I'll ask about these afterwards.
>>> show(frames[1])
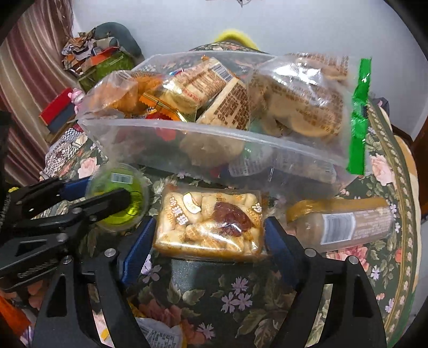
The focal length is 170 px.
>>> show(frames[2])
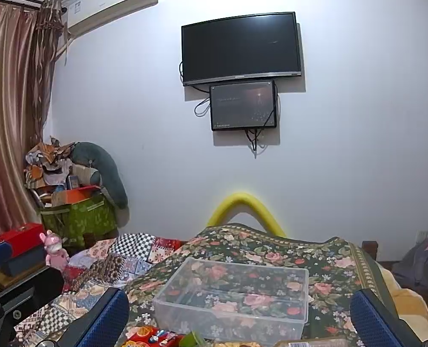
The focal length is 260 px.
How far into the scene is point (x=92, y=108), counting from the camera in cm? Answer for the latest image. ~192.1 cm
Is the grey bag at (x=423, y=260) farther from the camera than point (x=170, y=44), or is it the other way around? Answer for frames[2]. point (x=170, y=44)
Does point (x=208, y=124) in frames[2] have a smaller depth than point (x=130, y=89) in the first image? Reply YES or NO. NO
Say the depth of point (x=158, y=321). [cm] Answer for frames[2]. ~40.5 cm
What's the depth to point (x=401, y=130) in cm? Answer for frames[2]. ~131.7 cm
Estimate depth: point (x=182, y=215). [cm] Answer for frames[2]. ~181.6 cm
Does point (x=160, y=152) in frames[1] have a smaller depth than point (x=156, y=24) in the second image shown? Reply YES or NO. YES
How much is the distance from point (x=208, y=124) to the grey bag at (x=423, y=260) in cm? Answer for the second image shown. ~155.7 cm
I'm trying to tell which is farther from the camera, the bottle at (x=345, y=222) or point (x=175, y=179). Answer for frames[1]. point (x=175, y=179)
